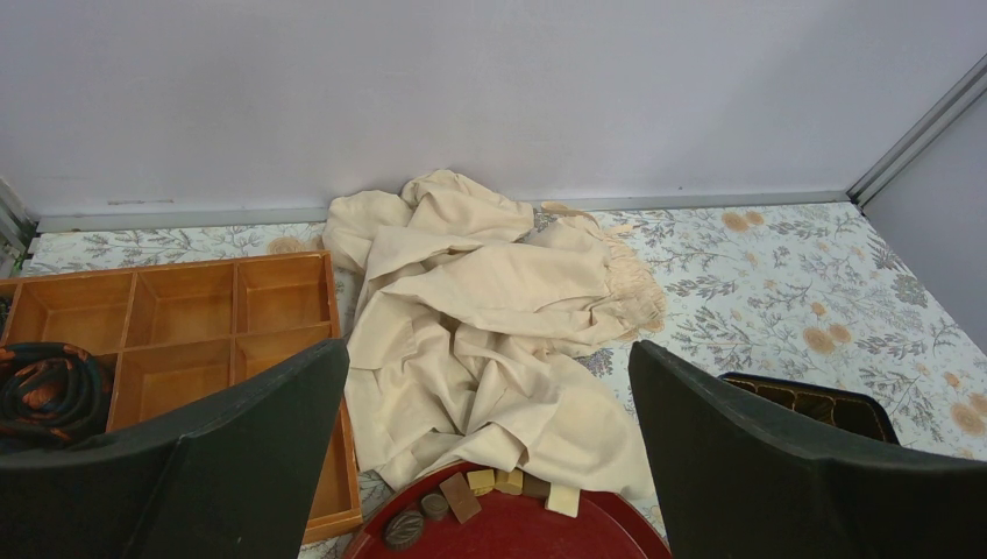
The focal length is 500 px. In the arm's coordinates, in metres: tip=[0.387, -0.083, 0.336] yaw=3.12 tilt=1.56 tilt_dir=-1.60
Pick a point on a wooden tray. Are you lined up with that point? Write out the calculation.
Wooden tray: pixel (186, 326)
Where the gripper would land if lowered vertically: below the image
Gap right in the image ≈ -0.241 m
Gap up in the image ≈ 0.192 m
Image right, in the arm's axes = (cos(yaw), sin(yaw)) = (cos(3.12), sin(3.12)) = (-1.000, 0.022)
Image up, in the arm's axes = (-sin(yaw), cos(yaw)) = (-0.022, -1.000)
Move = gap right · image right + gap up · image up = -0.241 · (-1.000, 0.022) + 0.192 · (-0.022, -1.000) = (0.237, -0.197) m
Target = tip + move = (0.387, -0.083) + (0.237, -0.197) = (0.624, -0.280) m
Distance to move = √(0.237² + (-0.197)²) = 0.308 m
Lined up (within 0.02 m)? 0.308 ≥ 0.02, so no
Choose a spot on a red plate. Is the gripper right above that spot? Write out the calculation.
Red plate: pixel (516, 530)
Where the gripper would land if lowered vertically: below the image
Gap right in the image ≈ 0.077 m
Gap up in the image ≈ 0.026 m
Image right, in the arm's axes = (cos(yaw), sin(yaw)) = (cos(3.12), sin(3.12)) = (-1.000, 0.022)
Image up, in the arm's axes = (-sin(yaw), cos(yaw)) = (-0.022, -1.000)
Move = gap right · image right + gap up · image up = 0.077 · (-1.000, 0.022) + 0.026 · (-0.022, -1.000) = (-0.078, -0.024) m
Target = tip + move = (0.387, -0.083) + (-0.078, -0.024) = (0.309, -0.107) m
Distance to move = √((-0.078)² + (-0.024)²) = 0.082 m
Lined up (within 0.02 m)? 0.082 ≥ 0.02, so no
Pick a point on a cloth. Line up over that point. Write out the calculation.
Cloth: pixel (484, 308)
Where the gripper would land if lowered vertically: below the image
Gap right in the image ≈ 0.039 m
Gap up in the image ≈ 0.212 m
Image right, in the arm's axes = (cos(yaw), sin(yaw)) = (cos(3.12), sin(3.12)) = (-1.000, 0.022)
Image up, in the arm's axes = (-sin(yaw), cos(yaw)) = (-0.022, -1.000)
Move = gap right · image right + gap up · image up = 0.039 · (-1.000, 0.022) + 0.212 · (-0.022, -1.000) = (-0.044, -0.211) m
Target = tip + move = (0.387, -0.083) + (-0.044, -0.211) = (0.343, -0.294) m
Distance to move = √((-0.044)² + (-0.211)²) = 0.216 m
Lined up before the move (within 0.02 m)? 0.216 ≥ 0.02, so no
